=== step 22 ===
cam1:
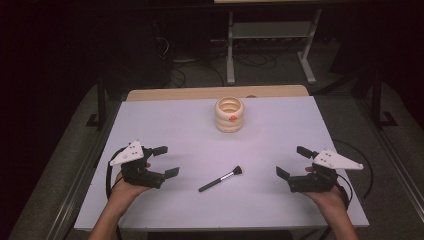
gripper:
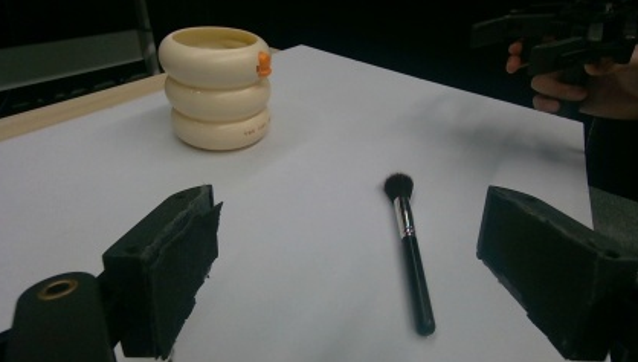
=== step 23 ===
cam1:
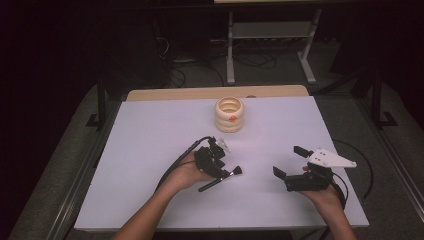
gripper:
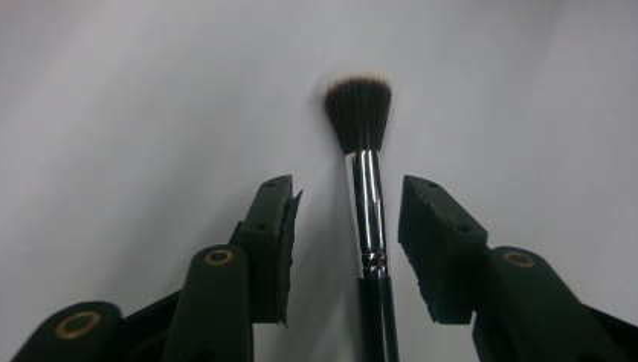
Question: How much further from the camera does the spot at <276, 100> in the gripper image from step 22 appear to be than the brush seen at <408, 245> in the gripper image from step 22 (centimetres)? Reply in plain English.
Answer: 20 centimeters.

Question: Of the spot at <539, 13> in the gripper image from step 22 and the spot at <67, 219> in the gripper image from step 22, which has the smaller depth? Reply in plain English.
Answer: the spot at <67, 219> in the gripper image from step 22

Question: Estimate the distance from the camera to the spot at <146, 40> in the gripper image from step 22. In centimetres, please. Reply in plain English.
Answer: Maybe 164 centimeters.

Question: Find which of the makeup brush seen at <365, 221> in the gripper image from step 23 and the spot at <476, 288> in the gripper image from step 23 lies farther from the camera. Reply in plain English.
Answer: the makeup brush seen at <365, 221> in the gripper image from step 23

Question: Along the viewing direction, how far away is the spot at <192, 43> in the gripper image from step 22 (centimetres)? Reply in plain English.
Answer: 34 centimeters or so.

